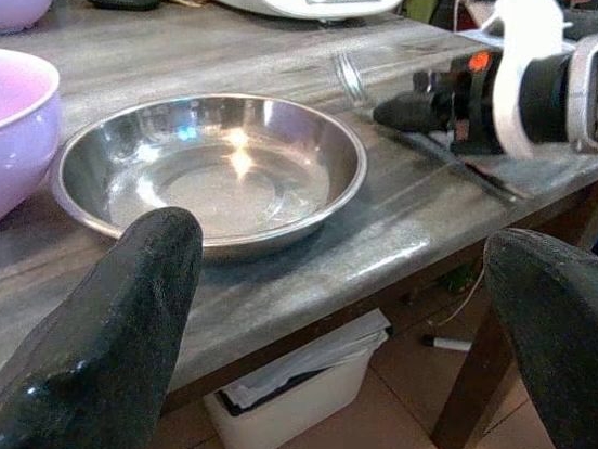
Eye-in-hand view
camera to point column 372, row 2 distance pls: Roughly 23.0 inches.
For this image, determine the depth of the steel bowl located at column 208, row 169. Roughly 10.5 inches.
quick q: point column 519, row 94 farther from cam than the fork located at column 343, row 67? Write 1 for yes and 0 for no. 0
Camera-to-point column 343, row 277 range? Roughly 8.2 inches.
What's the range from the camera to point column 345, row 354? Roughly 29.2 inches.
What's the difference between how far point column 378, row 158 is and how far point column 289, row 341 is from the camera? Roughly 3.5 inches.
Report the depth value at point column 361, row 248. Roughly 8.7 inches.
